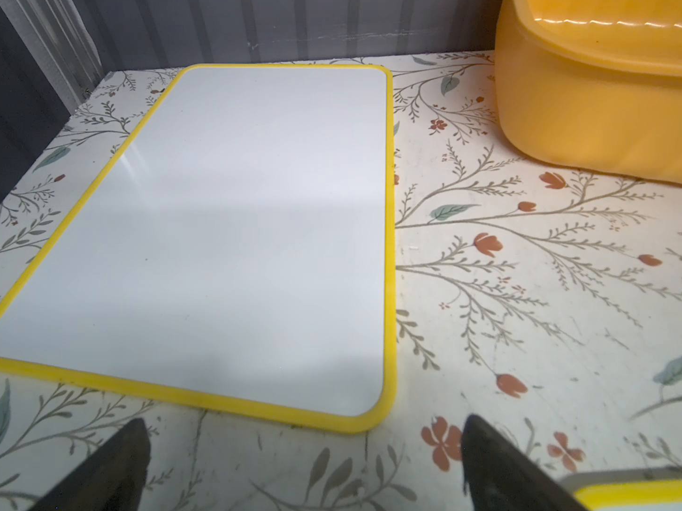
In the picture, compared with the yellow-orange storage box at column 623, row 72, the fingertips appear lower.
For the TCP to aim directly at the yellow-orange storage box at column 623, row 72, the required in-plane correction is 0.157 m right and 0.092 m up.
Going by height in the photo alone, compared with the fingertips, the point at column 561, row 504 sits lower.
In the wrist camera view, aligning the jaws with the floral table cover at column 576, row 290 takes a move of 0.139 m right and 0.000 m up.
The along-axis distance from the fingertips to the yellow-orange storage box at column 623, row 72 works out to 0.112 m.
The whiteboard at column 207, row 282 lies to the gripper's left.
